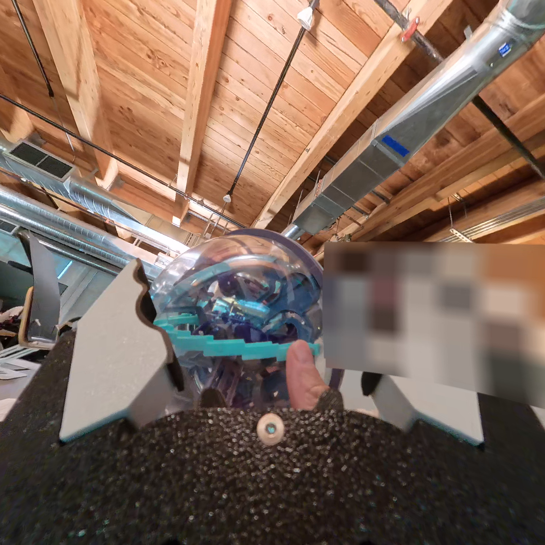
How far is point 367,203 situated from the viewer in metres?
3.062

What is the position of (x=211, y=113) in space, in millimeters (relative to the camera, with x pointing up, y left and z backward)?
(1806, 696, -2600)

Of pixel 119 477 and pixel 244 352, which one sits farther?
pixel 244 352

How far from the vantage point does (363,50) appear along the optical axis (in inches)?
71.43

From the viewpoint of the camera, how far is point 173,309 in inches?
5.97

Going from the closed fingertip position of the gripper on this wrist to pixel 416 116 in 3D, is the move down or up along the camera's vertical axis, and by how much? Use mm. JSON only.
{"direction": "up", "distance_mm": 945}

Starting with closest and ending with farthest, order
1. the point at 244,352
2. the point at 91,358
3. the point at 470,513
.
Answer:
the point at 470,513 → the point at 91,358 → the point at 244,352

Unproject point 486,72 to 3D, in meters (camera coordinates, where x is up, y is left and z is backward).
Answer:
(1.021, -1.089, -1.166)

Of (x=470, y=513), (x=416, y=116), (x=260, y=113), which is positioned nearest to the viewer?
(x=470, y=513)

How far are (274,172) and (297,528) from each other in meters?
3.299

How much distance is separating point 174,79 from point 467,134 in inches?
115.47

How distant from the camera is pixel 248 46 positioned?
199.2cm

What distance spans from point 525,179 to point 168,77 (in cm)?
378.8

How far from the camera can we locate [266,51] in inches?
78.22

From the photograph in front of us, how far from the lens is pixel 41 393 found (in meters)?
0.060

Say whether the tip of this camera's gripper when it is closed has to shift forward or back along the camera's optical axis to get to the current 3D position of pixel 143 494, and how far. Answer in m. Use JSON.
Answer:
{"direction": "back", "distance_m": 0.112}

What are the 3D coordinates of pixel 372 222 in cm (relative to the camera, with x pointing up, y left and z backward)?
(64.3, -129.6, -297.0)

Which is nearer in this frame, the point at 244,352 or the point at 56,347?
the point at 56,347

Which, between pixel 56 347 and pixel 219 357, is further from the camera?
pixel 219 357

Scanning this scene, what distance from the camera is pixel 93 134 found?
9.745 feet

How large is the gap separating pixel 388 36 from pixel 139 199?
4158 mm

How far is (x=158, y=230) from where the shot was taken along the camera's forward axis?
3.638 metres

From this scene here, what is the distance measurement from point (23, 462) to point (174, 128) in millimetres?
3617

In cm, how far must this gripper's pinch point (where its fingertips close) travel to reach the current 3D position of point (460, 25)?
256.2

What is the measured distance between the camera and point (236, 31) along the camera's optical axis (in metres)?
1.931

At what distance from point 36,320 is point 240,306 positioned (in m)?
1.203

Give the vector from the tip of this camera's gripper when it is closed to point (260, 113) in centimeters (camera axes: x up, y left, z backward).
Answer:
(168.8, 12.7, -230.3)
